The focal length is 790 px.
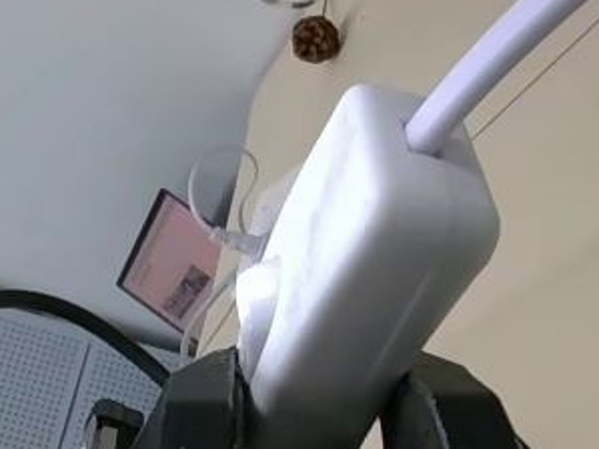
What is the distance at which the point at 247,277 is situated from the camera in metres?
0.10

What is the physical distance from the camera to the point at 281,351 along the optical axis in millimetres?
80

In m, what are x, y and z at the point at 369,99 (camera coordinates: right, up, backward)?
(0.007, 0.012, -0.082)

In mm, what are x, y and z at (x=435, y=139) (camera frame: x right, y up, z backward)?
(12, 8, -75)

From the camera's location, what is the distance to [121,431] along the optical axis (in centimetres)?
17.6

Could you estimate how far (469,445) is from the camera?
70 mm

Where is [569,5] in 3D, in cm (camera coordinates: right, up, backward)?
(2.5, 2.0, -7.7)

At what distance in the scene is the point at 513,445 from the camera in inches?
2.81

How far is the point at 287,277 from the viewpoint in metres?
0.08

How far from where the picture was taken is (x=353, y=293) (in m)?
0.07

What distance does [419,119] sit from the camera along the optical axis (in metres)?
0.08

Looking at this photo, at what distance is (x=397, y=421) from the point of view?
0.08 metres
